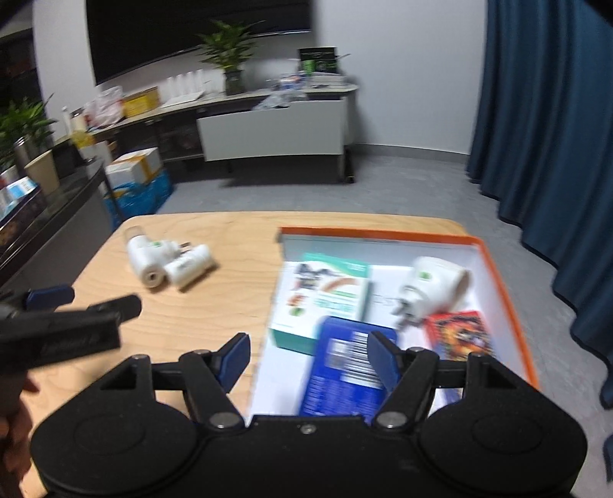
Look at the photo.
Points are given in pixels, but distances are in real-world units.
the point at (150,167)–the point at (335,194) distance ... 88.5 centimeters
which farther the point at (551,264) or the point at (136,123) ... the point at (136,123)
measured depth of the point at (151,62) ... 110.2 centimeters
the point at (335,194) distance to camera ... 121.6 centimeters
the point at (150,167) distance to camera ... 115.1 centimeters
the point at (265,82) camera distance ... 126.7 centimeters
the point at (245,175) z-depth ... 139.6 centimeters
